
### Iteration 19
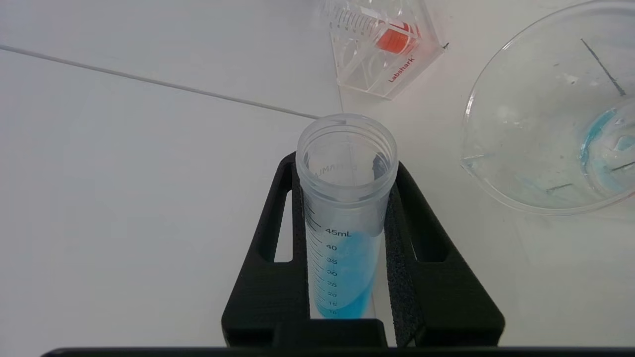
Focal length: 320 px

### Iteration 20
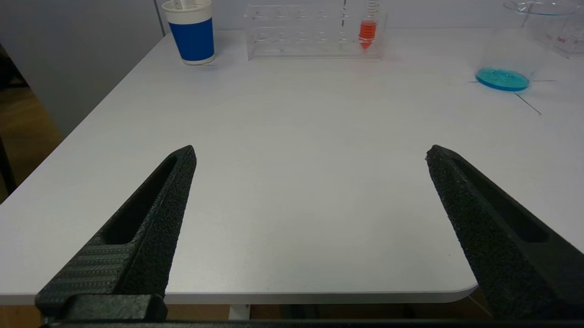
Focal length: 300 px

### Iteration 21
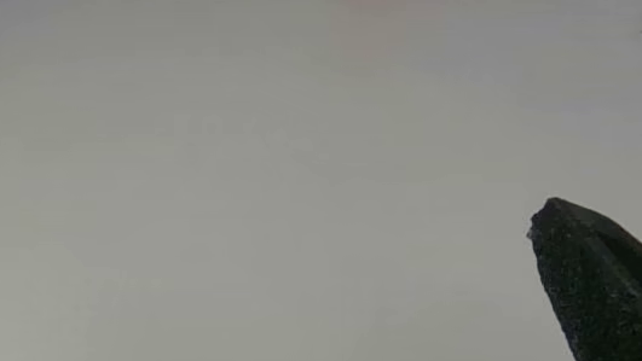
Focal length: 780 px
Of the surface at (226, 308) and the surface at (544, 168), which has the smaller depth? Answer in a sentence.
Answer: Measured from the camera, the closer of the surface at (226, 308) and the surface at (544, 168) is the surface at (226, 308).
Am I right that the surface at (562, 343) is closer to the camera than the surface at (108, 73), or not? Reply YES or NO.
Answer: YES
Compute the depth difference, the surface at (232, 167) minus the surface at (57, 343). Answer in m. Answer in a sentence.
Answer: In this image, the surface at (232, 167) is behind the surface at (57, 343) by roughly 0.097 m.
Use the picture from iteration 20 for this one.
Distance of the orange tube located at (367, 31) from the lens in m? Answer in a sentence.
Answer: The estimated depth of the orange tube located at (367, 31) from the camera is 0.504 m.
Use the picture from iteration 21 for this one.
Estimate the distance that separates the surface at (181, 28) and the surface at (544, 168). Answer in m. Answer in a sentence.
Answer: The distance of the surface at (181, 28) from the surface at (544, 168) is about 0.220 m.
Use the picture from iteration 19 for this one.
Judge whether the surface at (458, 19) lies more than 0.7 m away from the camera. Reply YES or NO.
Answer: NO
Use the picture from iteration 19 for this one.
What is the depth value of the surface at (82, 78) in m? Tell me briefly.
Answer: The surface at (82, 78) is at a depth of 0.320 m.
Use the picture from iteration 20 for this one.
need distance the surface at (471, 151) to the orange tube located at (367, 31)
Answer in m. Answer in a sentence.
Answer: The orange tube located at (367, 31) lies at a distance from the surface at (471, 151) of about 0.284 m.
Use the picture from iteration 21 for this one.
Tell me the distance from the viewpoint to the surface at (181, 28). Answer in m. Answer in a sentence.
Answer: The distance from the camera to the surface at (181, 28) is 0.470 m.
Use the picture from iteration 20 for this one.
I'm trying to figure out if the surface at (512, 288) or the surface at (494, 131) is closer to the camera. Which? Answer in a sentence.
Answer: Between the surface at (512, 288) and the surface at (494, 131), the lens is nearest to the surface at (512, 288).
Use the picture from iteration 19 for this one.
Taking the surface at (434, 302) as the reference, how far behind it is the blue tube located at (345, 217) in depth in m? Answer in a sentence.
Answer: Relative to the camera, the blue tube located at (345, 217) is deeper than the surface at (434, 302) by 0.039 m.
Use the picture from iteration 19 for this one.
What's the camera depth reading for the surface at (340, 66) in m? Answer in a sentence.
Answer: Judging by eye, the surface at (340, 66) is 0.347 m from the camera.
